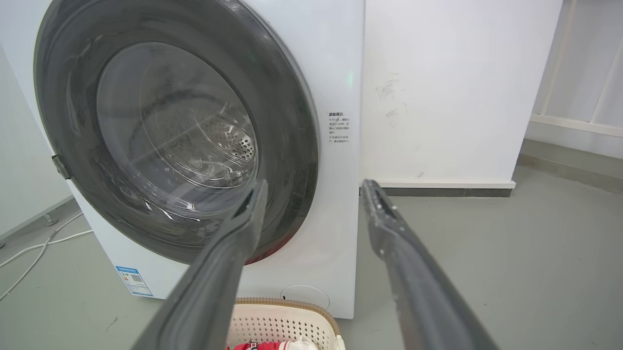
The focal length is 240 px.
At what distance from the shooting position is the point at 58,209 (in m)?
1.117

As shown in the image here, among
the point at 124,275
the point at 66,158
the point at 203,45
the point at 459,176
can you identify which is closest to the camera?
the point at 203,45

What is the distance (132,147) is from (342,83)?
422 millimetres

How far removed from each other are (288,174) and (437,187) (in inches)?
34.24

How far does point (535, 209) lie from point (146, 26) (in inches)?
50.77

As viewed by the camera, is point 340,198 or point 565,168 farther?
point 565,168

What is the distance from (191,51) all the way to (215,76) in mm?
51

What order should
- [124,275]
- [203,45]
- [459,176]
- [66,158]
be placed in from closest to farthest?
[203,45]
[66,158]
[124,275]
[459,176]

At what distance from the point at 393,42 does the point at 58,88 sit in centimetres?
88.7

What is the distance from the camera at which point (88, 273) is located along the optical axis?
31.62 inches

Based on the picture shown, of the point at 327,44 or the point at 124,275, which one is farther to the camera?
the point at 124,275

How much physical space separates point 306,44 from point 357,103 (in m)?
0.104

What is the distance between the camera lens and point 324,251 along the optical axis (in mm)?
480

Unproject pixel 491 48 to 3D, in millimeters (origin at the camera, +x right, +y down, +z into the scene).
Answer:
(598, -407, 754)

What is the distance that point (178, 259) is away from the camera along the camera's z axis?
495 millimetres

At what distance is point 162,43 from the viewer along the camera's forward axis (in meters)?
0.323

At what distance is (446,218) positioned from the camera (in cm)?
90.5

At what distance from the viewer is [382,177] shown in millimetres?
1054

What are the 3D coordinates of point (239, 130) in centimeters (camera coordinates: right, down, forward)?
(-12.8, -7.7, 43.4)

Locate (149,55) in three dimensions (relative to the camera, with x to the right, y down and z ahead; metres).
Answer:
(-0.238, -0.175, 0.349)

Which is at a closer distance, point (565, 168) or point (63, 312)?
point (63, 312)

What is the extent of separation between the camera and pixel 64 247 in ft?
3.079

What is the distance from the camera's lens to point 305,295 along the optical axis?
1.828ft
